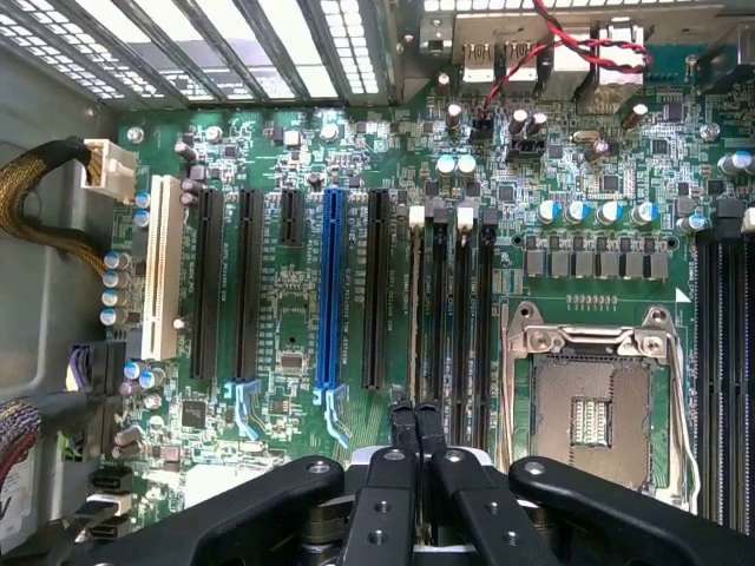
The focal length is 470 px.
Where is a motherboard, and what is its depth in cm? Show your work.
Location: (336, 264)
Edges: (109, 296), (697, 277)
Apparent span = √((697 − 109)² + (296 − 277)²) = 588 px
True span ≈ 26.9 cm
Distance from the camera = focal length × true span / apparent span = 470 × 26.9 / 588 = 21.5 cm
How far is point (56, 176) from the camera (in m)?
0.206
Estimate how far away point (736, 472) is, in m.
0.191
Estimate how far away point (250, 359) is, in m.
0.216
